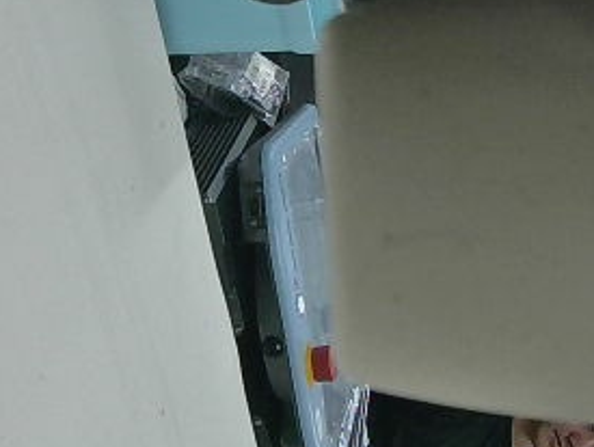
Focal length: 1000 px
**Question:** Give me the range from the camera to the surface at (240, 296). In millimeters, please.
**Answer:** about 749 millimeters

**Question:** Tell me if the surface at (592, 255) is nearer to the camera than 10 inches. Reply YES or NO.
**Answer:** YES

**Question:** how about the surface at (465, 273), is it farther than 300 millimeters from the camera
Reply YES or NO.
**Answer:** NO

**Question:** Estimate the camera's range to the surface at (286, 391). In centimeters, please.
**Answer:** about 77.4 centimeters

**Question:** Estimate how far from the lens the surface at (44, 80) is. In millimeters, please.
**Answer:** about 439 millimeters

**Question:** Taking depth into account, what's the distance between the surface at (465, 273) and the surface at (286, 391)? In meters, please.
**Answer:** about 0.673 meters

